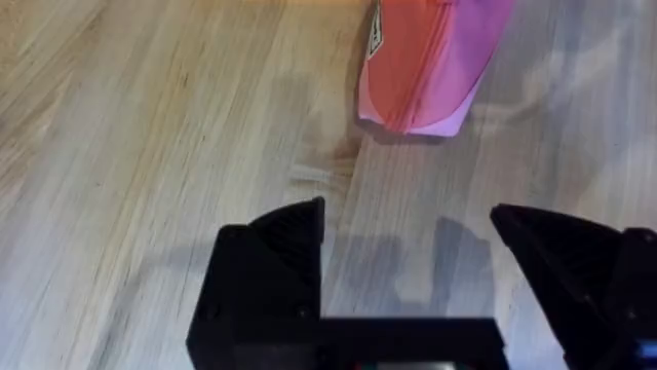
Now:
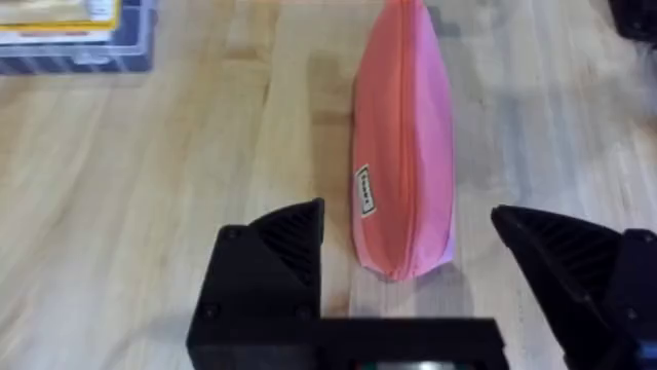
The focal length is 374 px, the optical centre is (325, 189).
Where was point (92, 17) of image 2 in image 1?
out of view
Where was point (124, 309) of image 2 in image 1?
[147, 119]
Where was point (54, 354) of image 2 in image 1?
[82, 145]
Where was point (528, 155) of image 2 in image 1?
[580, 41]
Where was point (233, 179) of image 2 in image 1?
[263, 16]
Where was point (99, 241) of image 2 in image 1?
[128, 53]
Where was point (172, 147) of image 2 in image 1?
out of view
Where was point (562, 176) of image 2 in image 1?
[612, 68]
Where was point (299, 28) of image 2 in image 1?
out of view
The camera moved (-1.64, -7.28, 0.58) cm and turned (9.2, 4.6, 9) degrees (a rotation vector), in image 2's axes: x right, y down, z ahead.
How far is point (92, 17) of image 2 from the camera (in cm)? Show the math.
In image 1: out of view, so can't triangulate
Estimated depth ≈ 31.8 cm
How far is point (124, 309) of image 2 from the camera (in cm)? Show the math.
In image 1: (147, 119)
Lens distortion: small
Without the rotation = (147, 119) rotated by (-9.2, -4.6, -9) degrees = (107, 210)
Shift in y = 210 - 309 = -99 px
Pixels from centre = 210 - 189 = 21 px
Depth = (focal length × move down - pixels from centre × move ahead) / shift = (374 × (-7.28) - 21 × 0.58) / (-99) = (-2722.72 - 12.18) / (-99) = -2734.9 / (-99) = 27.6 cm
